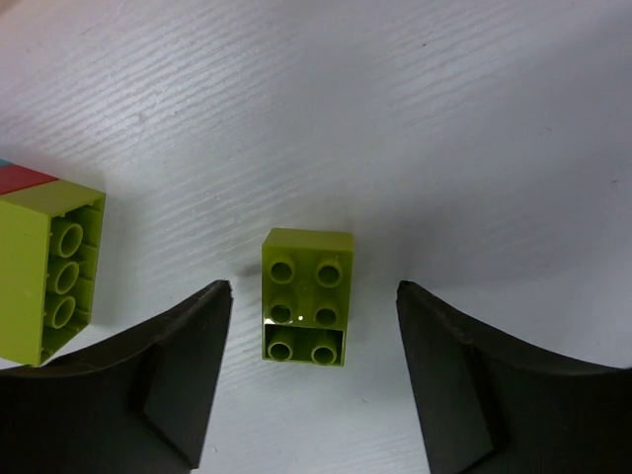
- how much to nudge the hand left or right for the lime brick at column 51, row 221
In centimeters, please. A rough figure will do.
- 9 cm to the left.
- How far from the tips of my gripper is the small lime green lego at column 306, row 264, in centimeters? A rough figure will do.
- 2 cm from the fingertips.
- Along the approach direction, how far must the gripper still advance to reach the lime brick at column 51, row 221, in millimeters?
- Roughly 8 mm ahead of the tips.
